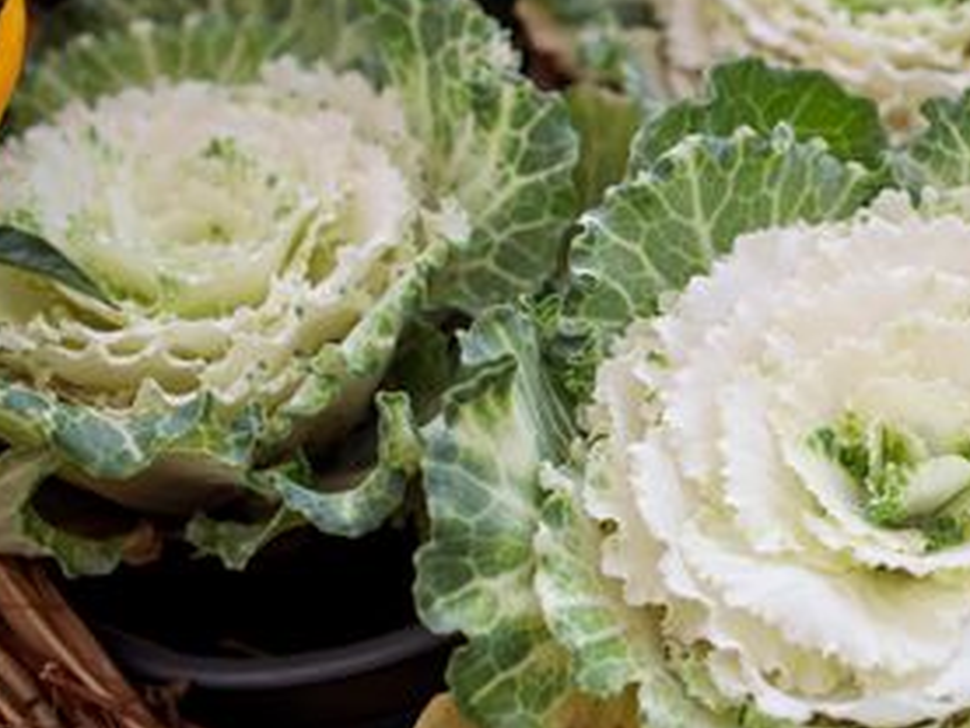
Measured from the camera, the closer of the black plastic pot and the ornamental cabbage at (x=877, y=481) is the ornamental cabbage.
As the crow flies, the black plastic pot at (x=281, y=645) to the ornamental cabbage at (x=877, y=481) is 24.0 centimeters.
